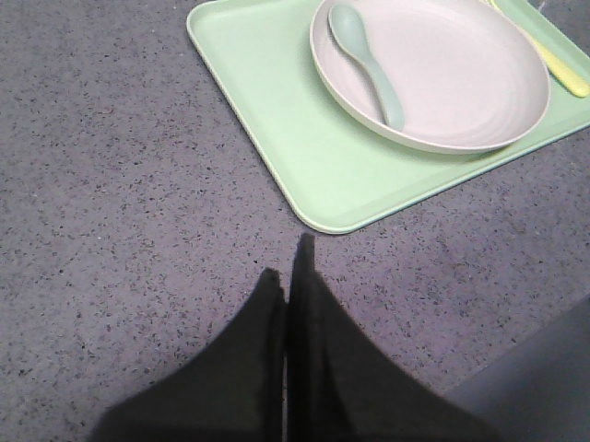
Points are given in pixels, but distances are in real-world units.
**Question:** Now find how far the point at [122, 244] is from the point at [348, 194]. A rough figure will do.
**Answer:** about 7 in

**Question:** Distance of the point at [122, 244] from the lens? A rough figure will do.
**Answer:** about 12 in

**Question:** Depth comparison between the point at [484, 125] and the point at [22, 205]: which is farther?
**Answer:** the point at [484, 125]

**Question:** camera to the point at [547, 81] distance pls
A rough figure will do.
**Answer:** about 16 in

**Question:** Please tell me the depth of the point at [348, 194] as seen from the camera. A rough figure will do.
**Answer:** about 14 in

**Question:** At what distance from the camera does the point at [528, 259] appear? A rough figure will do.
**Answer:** about 14 in

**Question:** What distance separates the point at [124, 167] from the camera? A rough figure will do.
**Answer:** about 13 in

